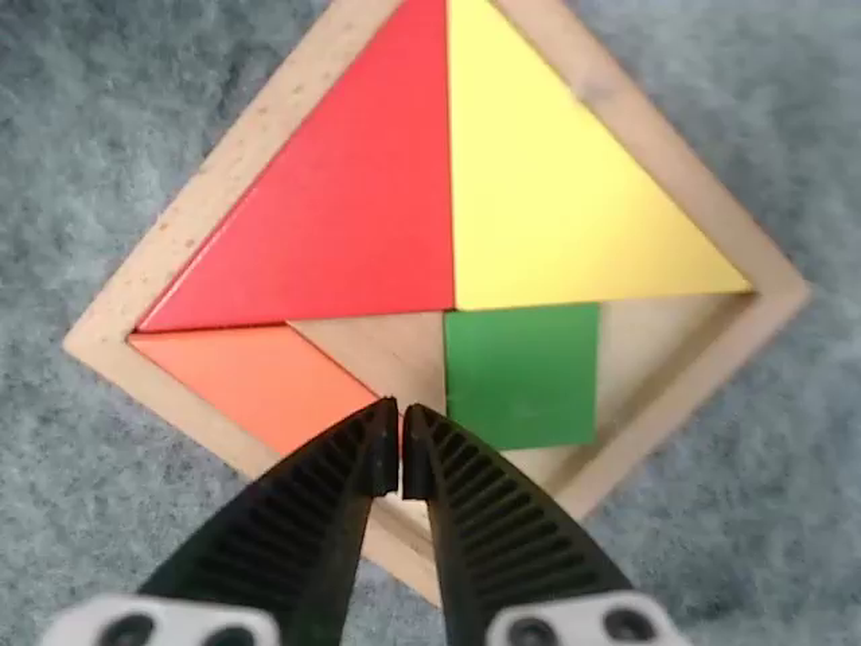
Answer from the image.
<question>Asked which side of the green square at (521, 366) the red triangle at (339, 232) is on, which answer would be a lie, left or right?</question>
<answer>right</answer>
<question>If this photo were rotated 180 degrees, which would then sit nearer the bottom edge, the red triangle at (339, 232) or the green square at (521, 366)?</question>
<answer>the red triangle</answer>
<question>If the screen darkens row by row starting at the bottom, which of the yellow triangle at (563, 221) or the green square at (521, 366) goes dark first?</question>
<answer>the green square</answer>
<question>Looking at this photo, which side of the red triangle at (339, 232) holds the green square at (521, 366), right or left?</question>
<answer>right</answer>
